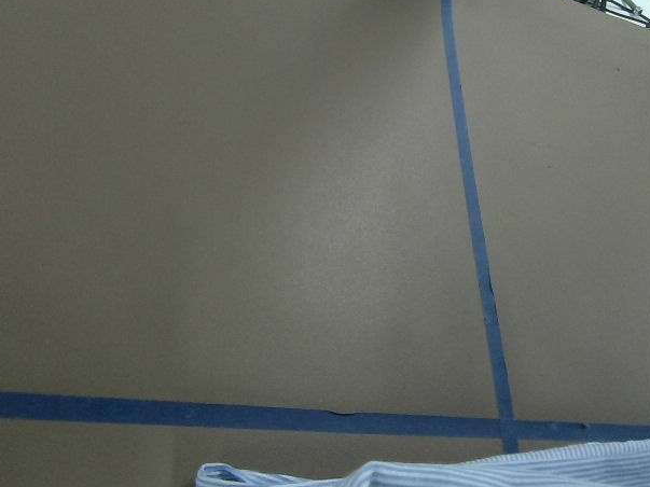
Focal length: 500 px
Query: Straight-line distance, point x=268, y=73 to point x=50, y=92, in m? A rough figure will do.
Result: 0.12m.
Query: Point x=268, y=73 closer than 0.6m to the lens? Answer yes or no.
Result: Yes.
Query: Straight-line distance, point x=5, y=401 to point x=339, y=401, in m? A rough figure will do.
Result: 0.14m.
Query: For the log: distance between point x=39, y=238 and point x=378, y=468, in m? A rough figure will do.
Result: 0.18m.
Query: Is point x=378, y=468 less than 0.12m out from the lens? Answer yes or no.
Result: No.
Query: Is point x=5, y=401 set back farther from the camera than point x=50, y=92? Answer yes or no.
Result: No.
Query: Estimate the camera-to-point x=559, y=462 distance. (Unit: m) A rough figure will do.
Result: 0.27m.
